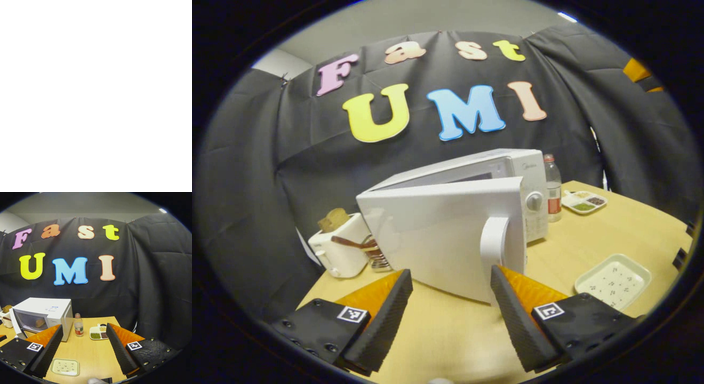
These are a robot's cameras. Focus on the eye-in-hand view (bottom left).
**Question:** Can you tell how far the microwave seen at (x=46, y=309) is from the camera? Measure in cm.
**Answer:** 44.5 cm.

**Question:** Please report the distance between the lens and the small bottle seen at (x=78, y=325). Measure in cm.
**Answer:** 47.7 cm.

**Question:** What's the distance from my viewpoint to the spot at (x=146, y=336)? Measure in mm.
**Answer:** 620 mm.

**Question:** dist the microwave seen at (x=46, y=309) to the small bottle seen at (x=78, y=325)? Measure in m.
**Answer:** 0.233 m.

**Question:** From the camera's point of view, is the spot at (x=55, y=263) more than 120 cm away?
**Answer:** No.

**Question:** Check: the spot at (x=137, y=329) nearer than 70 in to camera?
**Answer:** Yes.

